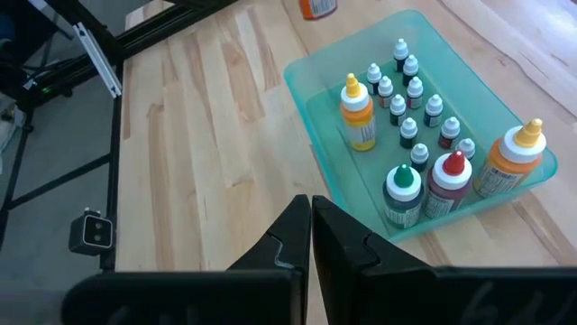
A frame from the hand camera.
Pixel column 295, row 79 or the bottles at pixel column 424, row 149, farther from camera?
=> pixel column 295, row 79
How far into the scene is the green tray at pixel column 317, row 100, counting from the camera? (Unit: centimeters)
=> approximately 43.6 cm
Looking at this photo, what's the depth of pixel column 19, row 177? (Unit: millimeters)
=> approximately 2062 mm
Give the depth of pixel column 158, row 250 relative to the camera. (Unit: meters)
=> approximately 0.403 m
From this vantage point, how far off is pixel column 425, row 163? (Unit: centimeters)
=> approximately 32.4 cm
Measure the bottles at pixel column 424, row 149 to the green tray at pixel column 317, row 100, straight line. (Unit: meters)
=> approximately 0.179 m
